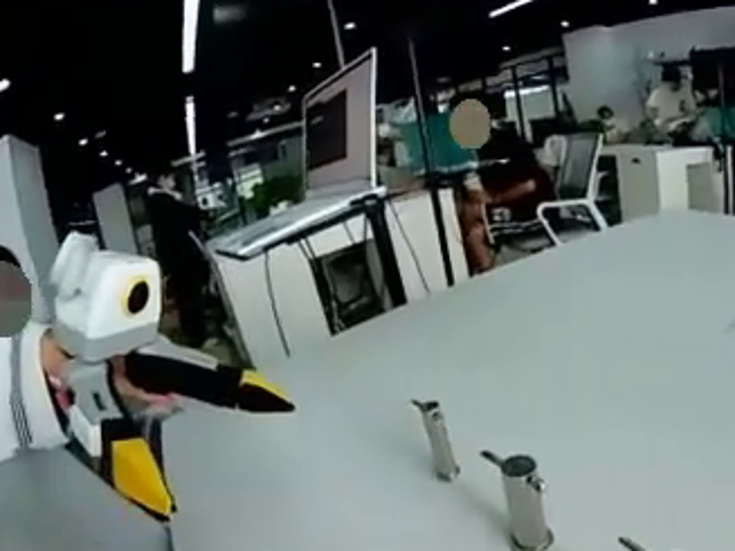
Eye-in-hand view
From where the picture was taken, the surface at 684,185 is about 3.07 m away.
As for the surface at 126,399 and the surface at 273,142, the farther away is the surface at 273,142.
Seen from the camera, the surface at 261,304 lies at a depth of 2.14 m.
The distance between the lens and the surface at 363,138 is 0.80 m.
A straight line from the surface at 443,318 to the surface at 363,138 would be 0.35 m long.
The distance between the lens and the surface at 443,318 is 0.65 m.
